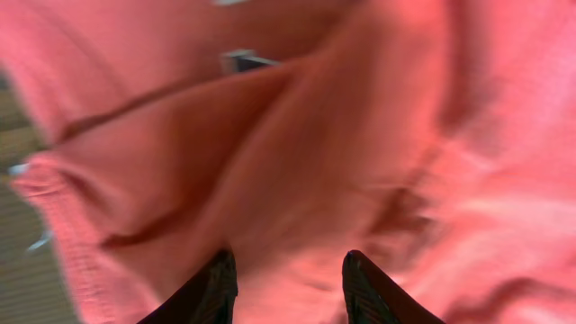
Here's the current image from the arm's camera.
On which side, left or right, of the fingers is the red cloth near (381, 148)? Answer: Right, as far as I can tell.
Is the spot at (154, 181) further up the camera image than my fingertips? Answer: Yes.
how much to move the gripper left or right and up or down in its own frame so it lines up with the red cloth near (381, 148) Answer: It's 3.6 cm right and 2.7 cm up in the gripper's frame.
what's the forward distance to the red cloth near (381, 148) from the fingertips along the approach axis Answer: About 3.5 cm along the axis.
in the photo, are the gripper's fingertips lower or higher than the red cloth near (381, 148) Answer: The gripper's fingertips are lower in the photo.
